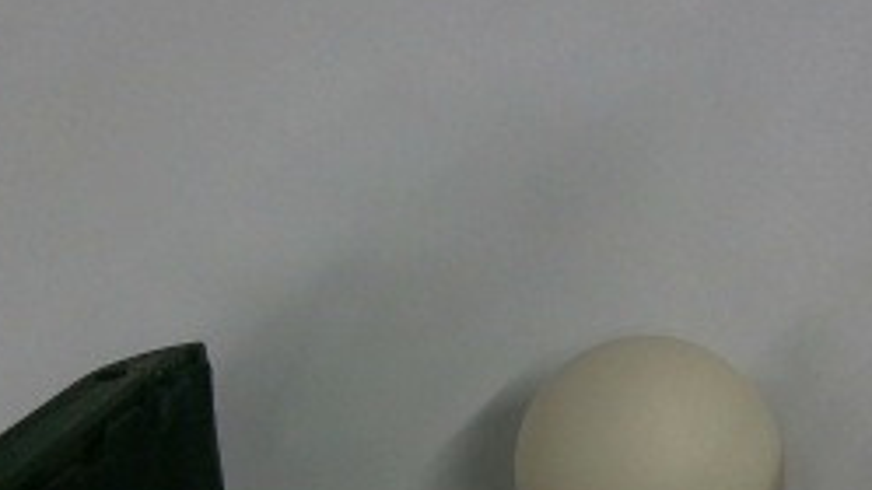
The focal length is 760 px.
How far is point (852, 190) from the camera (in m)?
0.158
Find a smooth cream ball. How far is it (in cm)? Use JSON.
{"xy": [649, 442], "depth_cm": 10.1}
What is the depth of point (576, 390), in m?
0.107
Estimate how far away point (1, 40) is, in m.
0.164
